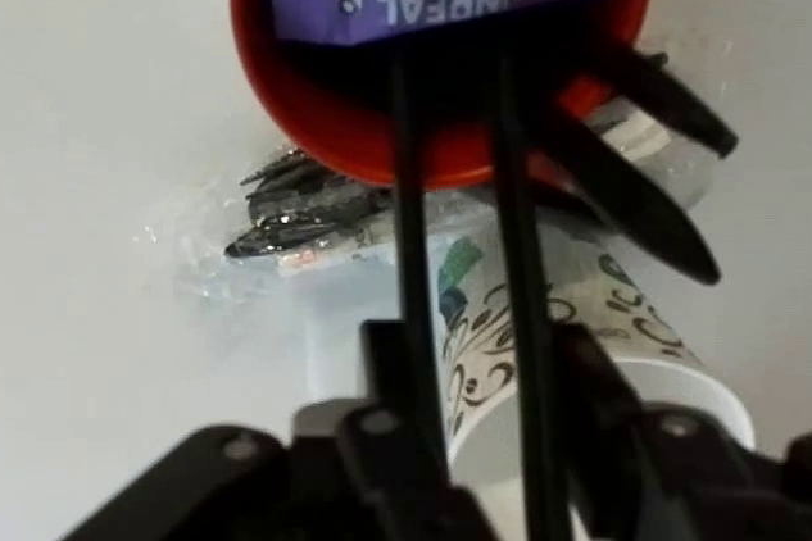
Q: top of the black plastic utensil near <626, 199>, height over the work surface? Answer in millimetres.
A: 140 millimetres.
